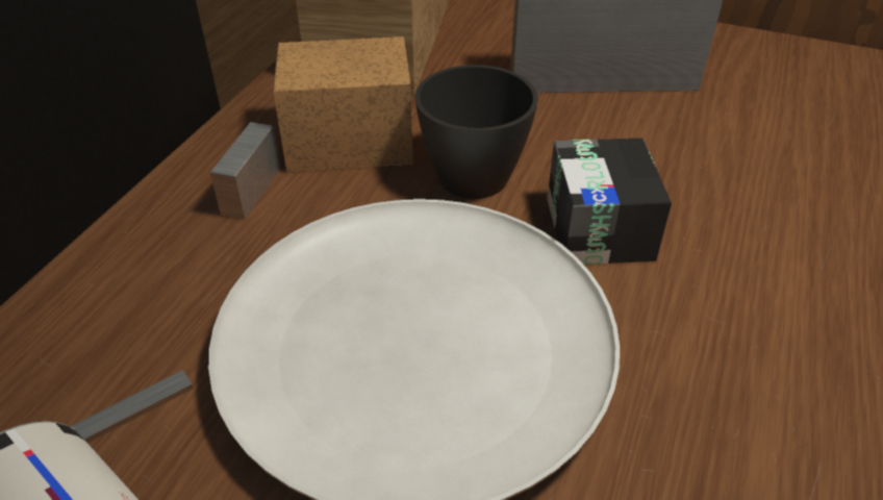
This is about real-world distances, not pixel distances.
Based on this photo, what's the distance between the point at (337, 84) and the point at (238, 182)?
9.2 centimeters
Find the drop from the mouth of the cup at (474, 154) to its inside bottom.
6.1 centimeters
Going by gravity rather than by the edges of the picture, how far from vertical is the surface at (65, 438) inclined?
38 deg
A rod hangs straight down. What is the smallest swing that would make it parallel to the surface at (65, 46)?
0 deg
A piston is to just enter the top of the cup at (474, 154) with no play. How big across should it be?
7.4 centimeters
